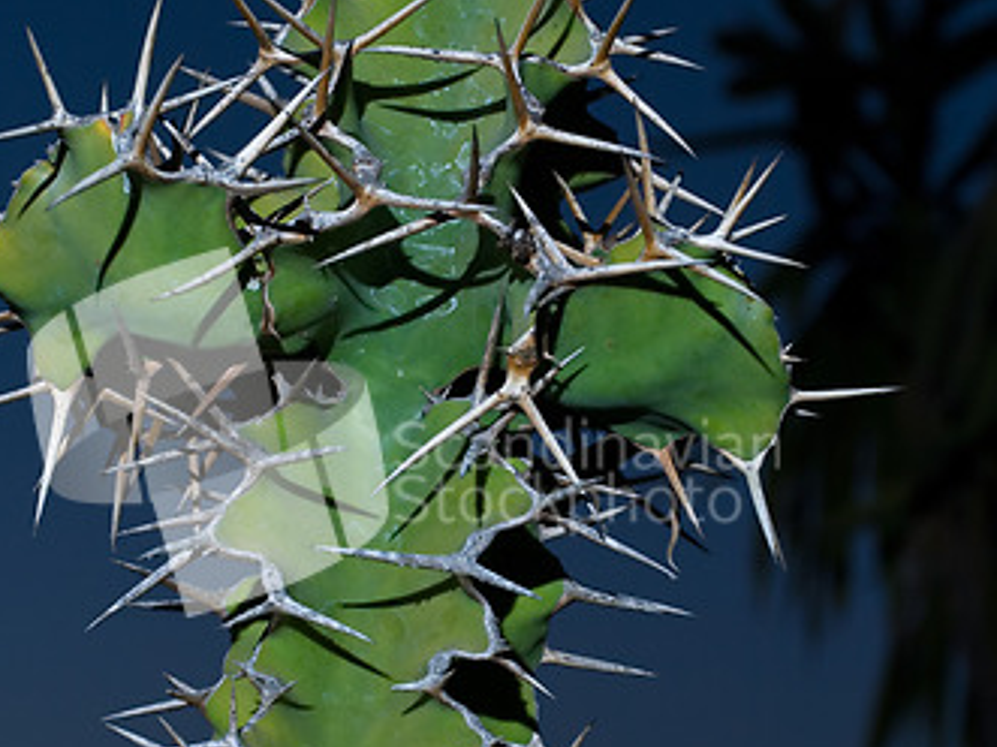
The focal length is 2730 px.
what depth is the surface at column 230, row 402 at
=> 75.5 centimeters
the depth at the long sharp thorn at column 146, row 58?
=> 70.8 centimeters
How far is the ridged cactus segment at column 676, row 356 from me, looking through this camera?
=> 74.8 centimeters
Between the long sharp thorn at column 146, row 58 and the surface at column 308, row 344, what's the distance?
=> 9.5 centimeters
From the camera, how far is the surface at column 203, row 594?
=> 73.7 centimeters
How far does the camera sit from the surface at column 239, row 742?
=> 71.7 centimeters
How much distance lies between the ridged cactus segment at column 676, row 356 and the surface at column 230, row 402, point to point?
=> 12.4 centimeters
